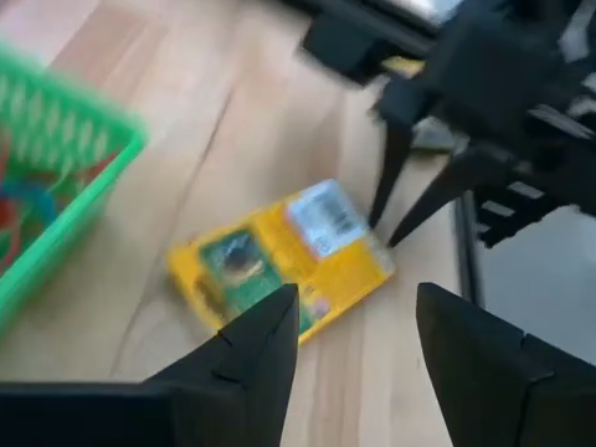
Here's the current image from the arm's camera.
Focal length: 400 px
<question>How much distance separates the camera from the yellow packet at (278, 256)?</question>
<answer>22.2 centimeters.</answer>
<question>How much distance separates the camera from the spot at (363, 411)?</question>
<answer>20.3 centimeters.</answer>
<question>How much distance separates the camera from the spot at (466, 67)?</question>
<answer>15.8 centimeters.</answer>
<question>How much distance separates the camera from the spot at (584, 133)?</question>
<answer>19.0 centimeters.</answer>
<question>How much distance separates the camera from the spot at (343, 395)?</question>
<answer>20.3 centimeters.</answer>
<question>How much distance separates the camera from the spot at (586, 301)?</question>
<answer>158.2 centimeters.</answer>
